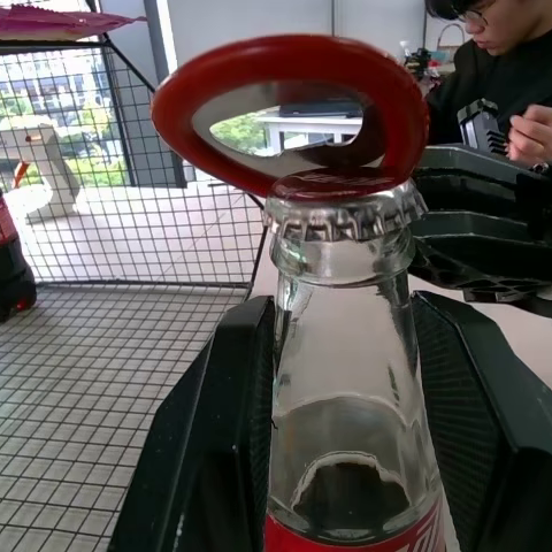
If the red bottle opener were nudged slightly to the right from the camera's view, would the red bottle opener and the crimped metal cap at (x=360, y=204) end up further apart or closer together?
Closer together.
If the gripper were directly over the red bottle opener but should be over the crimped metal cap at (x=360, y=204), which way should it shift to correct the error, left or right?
Right.
